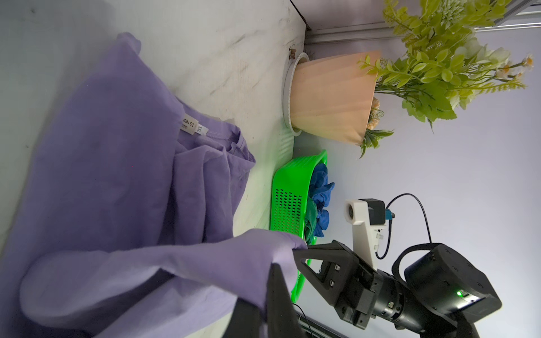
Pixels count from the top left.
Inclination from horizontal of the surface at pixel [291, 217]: 78 deg
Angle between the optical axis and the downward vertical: 68 deg
